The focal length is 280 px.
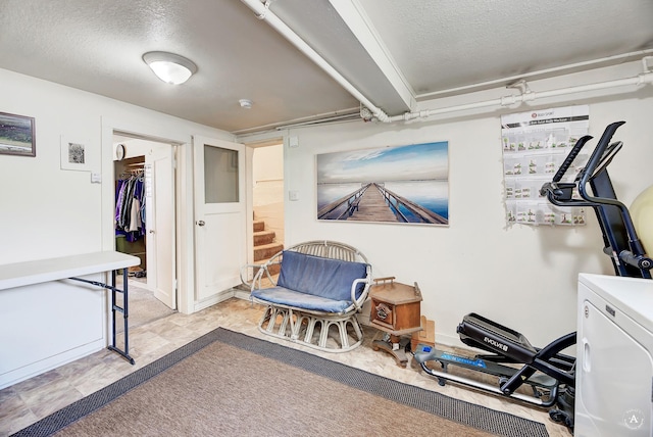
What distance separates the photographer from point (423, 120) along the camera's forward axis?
2613 millimetres

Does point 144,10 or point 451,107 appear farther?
point 451,107

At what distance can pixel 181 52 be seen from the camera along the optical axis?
179cm

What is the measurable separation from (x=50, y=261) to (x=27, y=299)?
0.99 feet

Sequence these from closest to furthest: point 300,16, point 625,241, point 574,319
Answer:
point 300,16 → point 625,241 → point 574,319

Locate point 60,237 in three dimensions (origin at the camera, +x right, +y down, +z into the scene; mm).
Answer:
(-2192, 156, 2314)

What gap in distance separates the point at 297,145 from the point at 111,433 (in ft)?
9.46

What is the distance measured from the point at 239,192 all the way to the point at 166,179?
0.88 metres

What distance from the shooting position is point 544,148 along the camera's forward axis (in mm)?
2156

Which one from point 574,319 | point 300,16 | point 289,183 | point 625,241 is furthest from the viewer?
point 289,183

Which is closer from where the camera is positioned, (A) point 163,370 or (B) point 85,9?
(B) point 85,9

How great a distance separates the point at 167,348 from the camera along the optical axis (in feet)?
8.25

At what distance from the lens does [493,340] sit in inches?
73.6

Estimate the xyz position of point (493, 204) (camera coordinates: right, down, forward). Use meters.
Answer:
(1.41, -0.12, 2.37)

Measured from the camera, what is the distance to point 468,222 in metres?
2.47

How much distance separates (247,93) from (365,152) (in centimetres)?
126

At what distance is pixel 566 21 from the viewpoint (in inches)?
59.9

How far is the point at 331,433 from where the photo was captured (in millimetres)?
1597

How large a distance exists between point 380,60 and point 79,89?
2519 millimetres

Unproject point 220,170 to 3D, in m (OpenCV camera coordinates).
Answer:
(-1.38, -0.63, 3.67)

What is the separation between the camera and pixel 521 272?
229cm

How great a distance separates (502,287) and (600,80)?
66.0 inches

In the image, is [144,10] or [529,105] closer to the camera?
[144,10]
